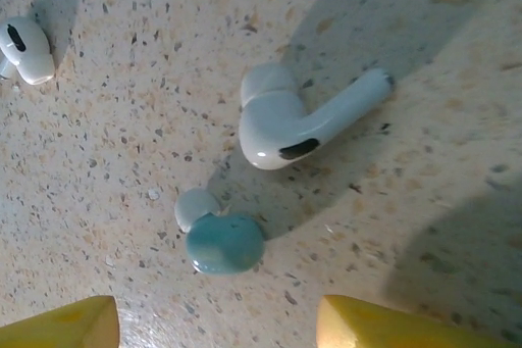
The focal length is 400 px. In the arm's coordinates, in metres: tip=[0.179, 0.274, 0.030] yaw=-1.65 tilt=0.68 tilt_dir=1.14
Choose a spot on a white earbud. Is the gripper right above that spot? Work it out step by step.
White earbud: at (22, 42)
Spot straight below the gripper: (261, 281)
Gap right in the image ~ -0.085 m
Gap up in the image ~ 0.067 m
Image right, in the arm's axes = (cos(yaw), sin(yaw)) = (cos(-1.65), sin(-1.65)) = (-0.079, -0.997)
Image up, in the arm's axes = (-sin(yaw), cos(yaw)) = (0.997, -0.079)
Move = gap right * image right + gap up * image up = -0.085 * (-0.079, -0.997) + 0.067 * (0.997, -0.079) = (0.074, 0.079) m
Target = tip + move = (0.179, 0.274) + (0.074, 0.079) = (0.253, 0.353) m
Length of the move = sqrt(0.074**2 + 0.079**2) = 0.108 m
Lined up (within 0.02 m)? 0.108 >= 0.02, so no
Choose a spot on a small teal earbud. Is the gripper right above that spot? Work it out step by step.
Small teal earbud: at (224, 245)
Spot straight below the gripper: (261, 281)
Gap right in the image ~ -0.003 m
Gap up in the image ~ 0.015 m
Image right, in the arm's axes = (cos(yaw), sin(yaw)) = (cos(-1.65), sin(-1.65)) = (-0.079, -0.997)
Image up, in the arm's axes = (-sin(yaw), cos(yaw)) = (0.997, -0.079)
Move = gap right * image right + gap up * image up = -0.003 * (-0.079, -0.997) + 0.015 * (0.997, -0.079) = (0.015, 0.002) m
Target = tip + move = (0.179, 0.274) + (0.015, 0.002) = (0.194, 0.276) m
Length of the move = sqrt(0.015**2 + 0.002**2) = 0.015 m
Lined up (within 0.02 m)? 0.015 < 0.02, so yes
